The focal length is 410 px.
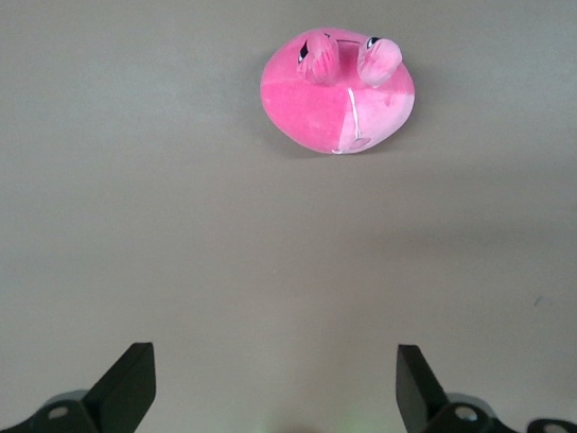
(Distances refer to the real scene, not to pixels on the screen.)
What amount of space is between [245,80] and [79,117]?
256 mm

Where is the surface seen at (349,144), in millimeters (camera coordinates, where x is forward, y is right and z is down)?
(499, 75, -87)

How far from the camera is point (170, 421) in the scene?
72.1 cm

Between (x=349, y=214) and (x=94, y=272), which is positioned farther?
(x=94, y=272)

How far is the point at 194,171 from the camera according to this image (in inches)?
24.39

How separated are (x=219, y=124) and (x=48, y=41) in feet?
0.890

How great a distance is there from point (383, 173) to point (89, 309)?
52.1 cm

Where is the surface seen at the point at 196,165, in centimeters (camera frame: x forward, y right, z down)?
(61.7, -13.6, -7.7)

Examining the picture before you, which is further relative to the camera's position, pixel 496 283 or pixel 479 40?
pixel 496 283

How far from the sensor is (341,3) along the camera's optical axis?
55.3 centimetres

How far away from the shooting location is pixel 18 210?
656 mm

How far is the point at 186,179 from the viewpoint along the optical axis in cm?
62.4

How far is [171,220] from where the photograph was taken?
2.098 feet

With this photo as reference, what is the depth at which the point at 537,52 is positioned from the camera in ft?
1.791

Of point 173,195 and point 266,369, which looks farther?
point 266,369

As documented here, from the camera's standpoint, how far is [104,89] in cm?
60.4

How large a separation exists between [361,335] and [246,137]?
0.359m

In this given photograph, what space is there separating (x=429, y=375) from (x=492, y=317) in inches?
23.24

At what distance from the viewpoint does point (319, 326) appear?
2.162 ft

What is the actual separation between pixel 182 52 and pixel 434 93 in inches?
14.16

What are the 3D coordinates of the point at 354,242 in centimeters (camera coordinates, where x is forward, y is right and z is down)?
(62.4, 10.1, 3.9)

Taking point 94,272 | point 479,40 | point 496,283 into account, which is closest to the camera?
point 479,40

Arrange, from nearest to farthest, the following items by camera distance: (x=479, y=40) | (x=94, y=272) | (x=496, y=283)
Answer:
(x=479, y=40) → (x=496, y=283) → (x=94, y=272)
